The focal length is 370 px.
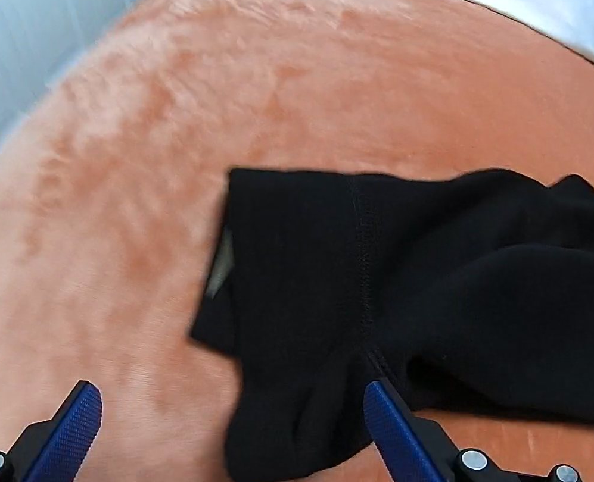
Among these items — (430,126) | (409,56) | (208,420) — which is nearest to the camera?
(208,420)

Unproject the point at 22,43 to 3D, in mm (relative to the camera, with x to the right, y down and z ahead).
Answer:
(-788, -653, 776)

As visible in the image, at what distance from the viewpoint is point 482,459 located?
0.069m

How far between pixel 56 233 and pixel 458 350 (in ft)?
0.889

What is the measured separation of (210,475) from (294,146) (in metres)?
0.245

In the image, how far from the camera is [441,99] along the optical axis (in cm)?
38.1

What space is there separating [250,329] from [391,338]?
76 mm

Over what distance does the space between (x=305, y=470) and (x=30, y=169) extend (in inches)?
12.39

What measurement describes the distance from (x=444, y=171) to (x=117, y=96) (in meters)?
0.320

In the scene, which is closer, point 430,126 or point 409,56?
point 430,126

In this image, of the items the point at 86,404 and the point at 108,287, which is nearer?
the point at 86,404

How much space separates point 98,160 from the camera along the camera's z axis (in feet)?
0.877

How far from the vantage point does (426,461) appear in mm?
71

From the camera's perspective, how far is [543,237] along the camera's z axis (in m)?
0.245

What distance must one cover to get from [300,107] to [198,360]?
24.6cm

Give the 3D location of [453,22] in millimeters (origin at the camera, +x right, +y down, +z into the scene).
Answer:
(318, -427, 579)

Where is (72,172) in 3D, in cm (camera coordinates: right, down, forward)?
(-17.9, -6.2, 25.8)

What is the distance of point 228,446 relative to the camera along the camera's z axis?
6.15 inches

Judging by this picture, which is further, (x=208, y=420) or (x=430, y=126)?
(x=430, y=126)

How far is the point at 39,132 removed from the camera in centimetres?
28.9

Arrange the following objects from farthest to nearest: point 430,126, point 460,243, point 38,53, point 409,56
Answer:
point 38,53, point 409,56, point 430,126, point 460,243

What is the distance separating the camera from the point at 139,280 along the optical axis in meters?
0.211

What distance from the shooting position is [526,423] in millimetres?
184
